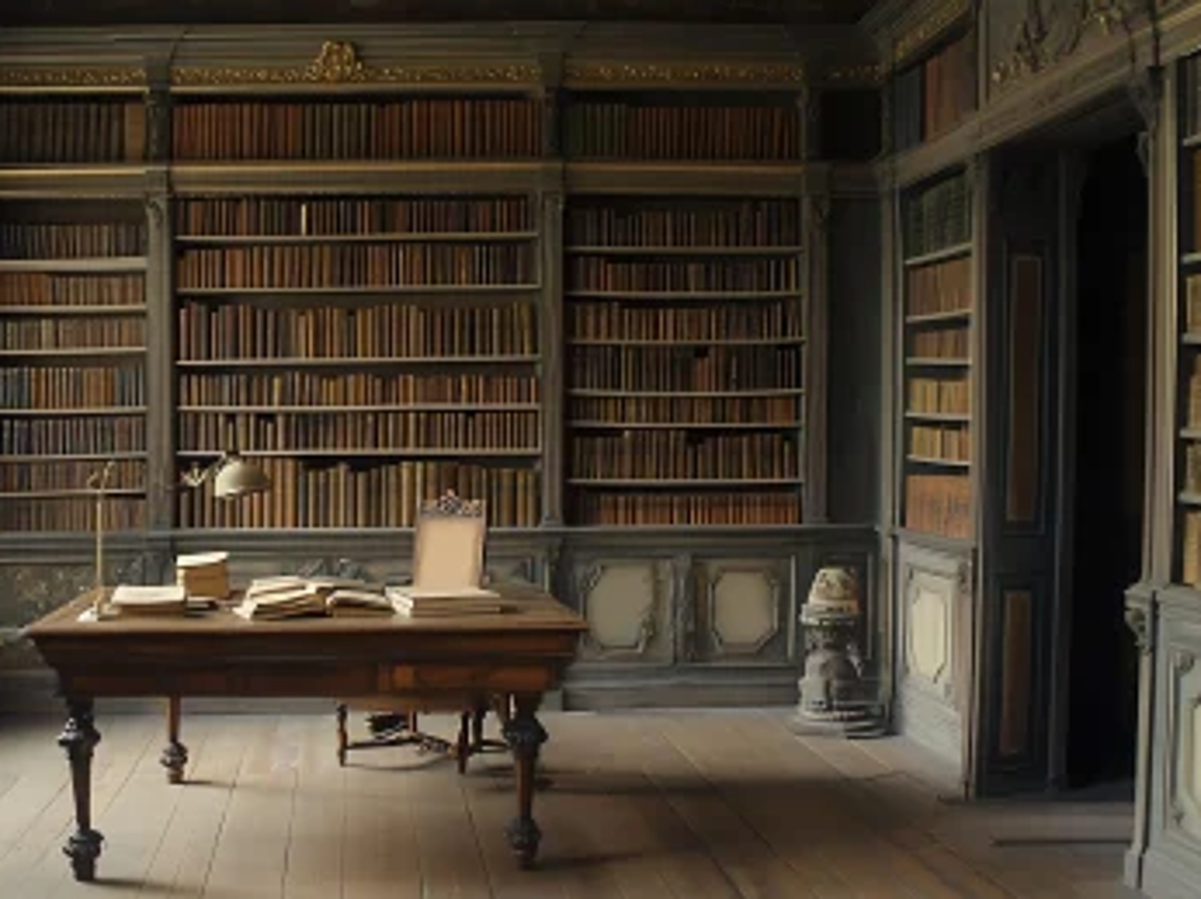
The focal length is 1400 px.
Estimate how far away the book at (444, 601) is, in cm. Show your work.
Edge pixels: (389, 601), (503, 601)
True size ≈ 35.6 cm
Apparent size = 503 - 389 = 114 px
Depth = focal length · true size / apparent size = 1400 · 35.6 / 114 = 437.2 cm
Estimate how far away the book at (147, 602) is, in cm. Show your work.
Edge pixels: (108, 600), (186, 600)
True size ≈ 24.5 cm
Apparent size = 186 - 108 = 78 px
Depth = focal length · true size / apparent size = 1400 · 24.5 / 78 = 439.7 cm
